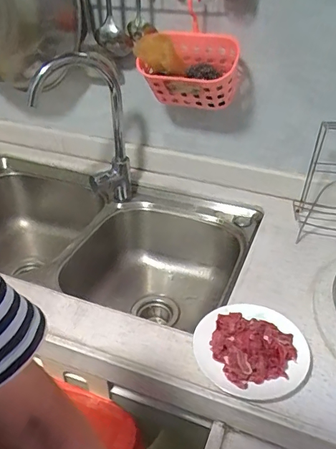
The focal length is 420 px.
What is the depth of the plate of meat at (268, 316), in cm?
60.3
